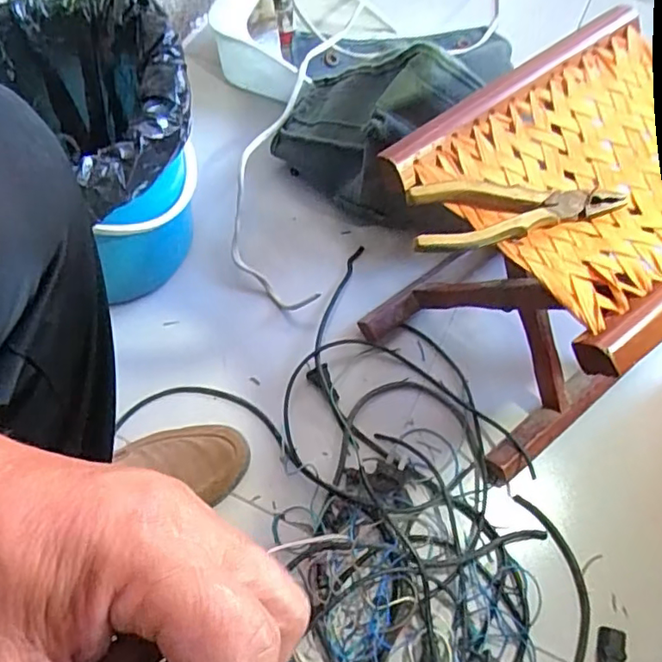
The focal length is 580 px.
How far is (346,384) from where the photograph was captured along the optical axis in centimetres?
69.2

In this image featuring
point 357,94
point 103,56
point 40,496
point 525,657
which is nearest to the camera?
point 40,496

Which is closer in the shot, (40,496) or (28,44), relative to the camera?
(40,496)

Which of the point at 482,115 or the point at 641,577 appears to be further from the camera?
the point at 641,577

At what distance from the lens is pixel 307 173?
2.666 feet

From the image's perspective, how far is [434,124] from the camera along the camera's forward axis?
19.01 inches

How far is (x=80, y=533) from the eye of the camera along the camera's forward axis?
14.6 centimetres

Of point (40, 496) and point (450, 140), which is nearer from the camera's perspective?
point (40, 496)

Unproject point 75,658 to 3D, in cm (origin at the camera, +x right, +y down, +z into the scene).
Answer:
(-6.5, 8.3, 14.9)

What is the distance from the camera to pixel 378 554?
591mm

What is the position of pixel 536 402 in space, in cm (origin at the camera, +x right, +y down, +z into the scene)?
(23.7, 8.3, 67.2)

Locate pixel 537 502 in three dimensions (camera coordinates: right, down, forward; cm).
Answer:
(22.3, 18.6, 63.0)

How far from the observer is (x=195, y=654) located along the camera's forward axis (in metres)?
0.142

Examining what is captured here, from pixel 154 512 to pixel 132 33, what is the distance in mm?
619

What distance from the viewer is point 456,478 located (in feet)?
2.088

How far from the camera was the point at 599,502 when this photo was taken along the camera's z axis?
632mm

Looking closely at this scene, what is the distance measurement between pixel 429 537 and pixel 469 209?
0.339m

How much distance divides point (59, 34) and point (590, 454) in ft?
2.510

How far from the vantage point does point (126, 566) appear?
14.5 cm

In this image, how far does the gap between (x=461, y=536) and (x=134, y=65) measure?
617 millimetres

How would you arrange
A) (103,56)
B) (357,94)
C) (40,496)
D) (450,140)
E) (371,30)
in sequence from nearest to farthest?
(40,496) → (450,140) → (103,56) → (357,94) → (371,30)

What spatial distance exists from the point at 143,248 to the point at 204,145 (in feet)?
0.899

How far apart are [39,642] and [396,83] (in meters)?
0.603
